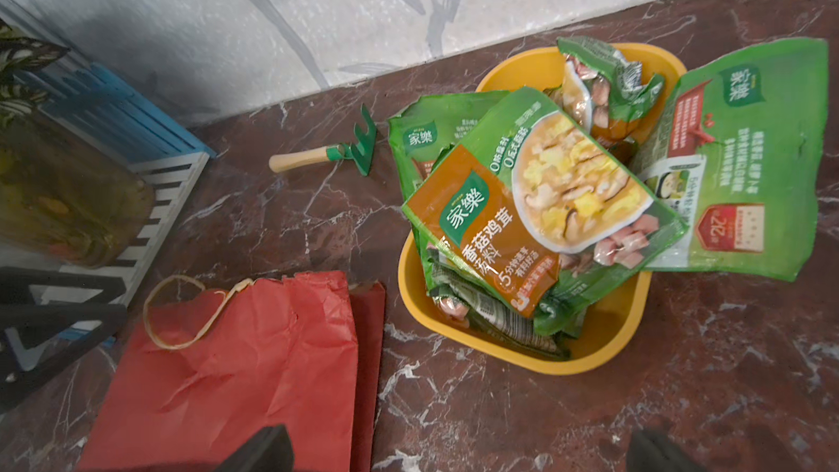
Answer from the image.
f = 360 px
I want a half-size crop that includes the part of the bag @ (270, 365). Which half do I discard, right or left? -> Right
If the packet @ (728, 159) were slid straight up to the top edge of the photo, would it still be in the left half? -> No
